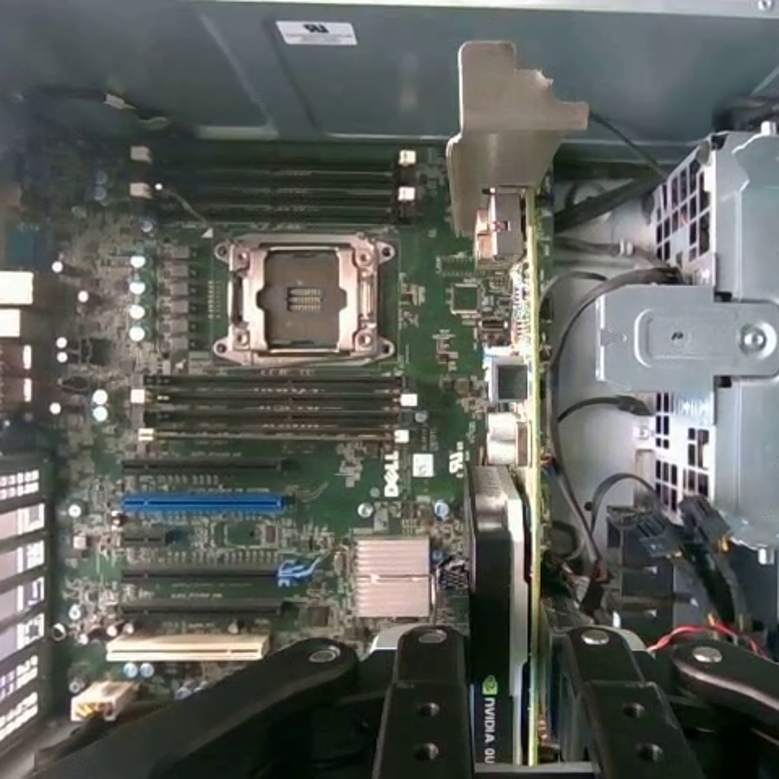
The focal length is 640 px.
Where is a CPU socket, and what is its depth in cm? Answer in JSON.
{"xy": [304, 291], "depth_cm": 36.4}
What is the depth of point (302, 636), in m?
0.367
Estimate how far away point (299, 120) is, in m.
0.344
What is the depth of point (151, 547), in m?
0.360
